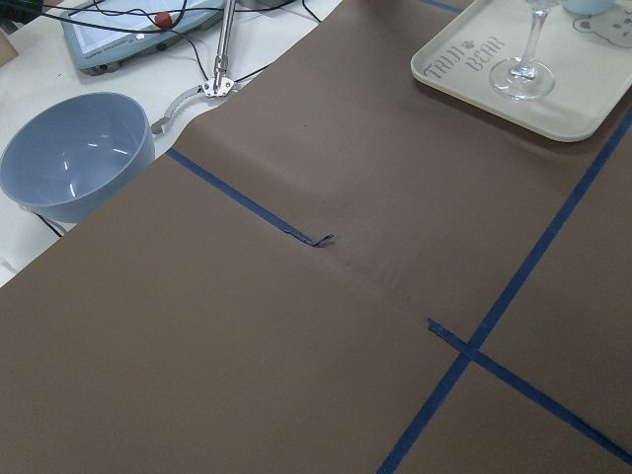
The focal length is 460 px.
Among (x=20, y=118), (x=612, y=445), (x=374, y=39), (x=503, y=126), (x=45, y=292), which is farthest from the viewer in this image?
(x=20, y=118)

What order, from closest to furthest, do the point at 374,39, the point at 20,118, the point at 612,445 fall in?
1. the point at 612,445
2. the point at 374,39
3. the point at 20,118

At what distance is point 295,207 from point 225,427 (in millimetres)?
219

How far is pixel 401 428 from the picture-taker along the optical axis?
1.141 feet

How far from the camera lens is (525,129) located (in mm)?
488

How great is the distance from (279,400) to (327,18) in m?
0.52

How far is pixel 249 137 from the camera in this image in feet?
1.77

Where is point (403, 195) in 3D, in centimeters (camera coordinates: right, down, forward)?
(8.8, -4.5, 46.5)

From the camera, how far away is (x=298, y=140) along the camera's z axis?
52.7 cm

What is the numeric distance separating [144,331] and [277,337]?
0.13 m

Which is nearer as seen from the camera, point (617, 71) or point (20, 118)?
point (617, 71)

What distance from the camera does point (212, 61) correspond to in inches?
31.22

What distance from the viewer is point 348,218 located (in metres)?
0.46

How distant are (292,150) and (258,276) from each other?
16.1 centimetres

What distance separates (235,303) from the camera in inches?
16.73

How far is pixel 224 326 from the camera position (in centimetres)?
41.4

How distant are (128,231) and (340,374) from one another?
0.28 meters

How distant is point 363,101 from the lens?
0.55m

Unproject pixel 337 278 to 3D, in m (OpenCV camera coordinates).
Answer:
(0.019, 0.036, 0.424)

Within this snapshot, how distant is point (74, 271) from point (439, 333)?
0.37m

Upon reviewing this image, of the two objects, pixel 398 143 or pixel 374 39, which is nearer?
pixel 398 143

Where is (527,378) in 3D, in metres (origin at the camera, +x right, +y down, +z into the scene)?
(0.163, 0.107, 0.354)

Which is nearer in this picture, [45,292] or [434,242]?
[434,242]
